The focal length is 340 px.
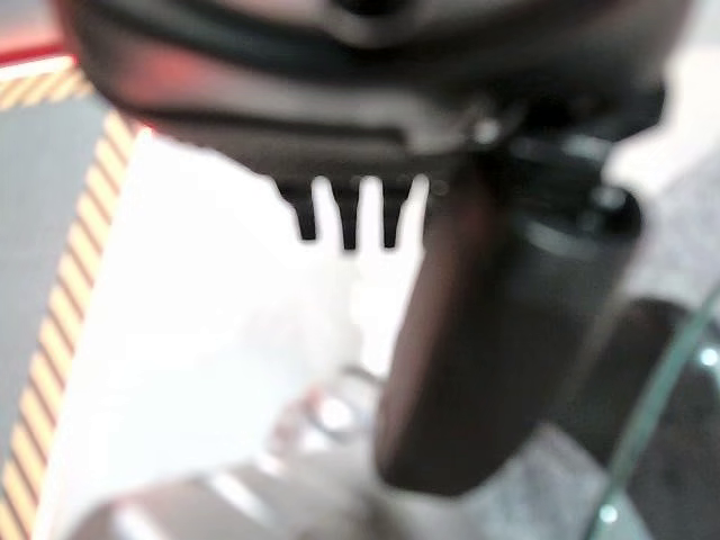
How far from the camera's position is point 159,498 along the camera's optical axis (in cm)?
12.6

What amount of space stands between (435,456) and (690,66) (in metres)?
0.787

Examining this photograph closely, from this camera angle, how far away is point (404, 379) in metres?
0.077

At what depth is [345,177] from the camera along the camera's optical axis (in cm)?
7.5

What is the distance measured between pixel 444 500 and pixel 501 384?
5.2cm

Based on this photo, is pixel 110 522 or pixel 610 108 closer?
pixel 610 108

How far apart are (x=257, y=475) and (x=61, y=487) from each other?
1.702ft

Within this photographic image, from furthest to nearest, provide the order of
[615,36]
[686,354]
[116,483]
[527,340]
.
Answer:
[116,483], [686,354], [527,340], [615,36]

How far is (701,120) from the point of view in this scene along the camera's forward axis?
0.524 m

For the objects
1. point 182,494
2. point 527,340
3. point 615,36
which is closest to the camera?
point 615,36

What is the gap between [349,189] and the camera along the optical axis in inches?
5.06

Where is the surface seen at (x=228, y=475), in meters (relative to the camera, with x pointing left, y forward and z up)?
(0.069, 0.159, -0.090)

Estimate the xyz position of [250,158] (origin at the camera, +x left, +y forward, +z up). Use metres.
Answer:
(0.024, 0.065, 0.024)

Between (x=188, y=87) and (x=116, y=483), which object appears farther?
(x=116, y=483)

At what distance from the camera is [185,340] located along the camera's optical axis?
49.1cm

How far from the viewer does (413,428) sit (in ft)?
0.252

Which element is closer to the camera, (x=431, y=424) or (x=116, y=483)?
(x=431, y=424)

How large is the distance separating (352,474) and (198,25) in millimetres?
209

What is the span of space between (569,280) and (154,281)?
0.585 metres

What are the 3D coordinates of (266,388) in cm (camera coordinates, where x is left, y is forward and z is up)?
(15.3, 47.0, -14.6)

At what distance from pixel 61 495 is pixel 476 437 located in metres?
0.653

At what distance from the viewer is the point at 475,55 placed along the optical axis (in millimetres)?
39

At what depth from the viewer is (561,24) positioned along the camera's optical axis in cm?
3.6
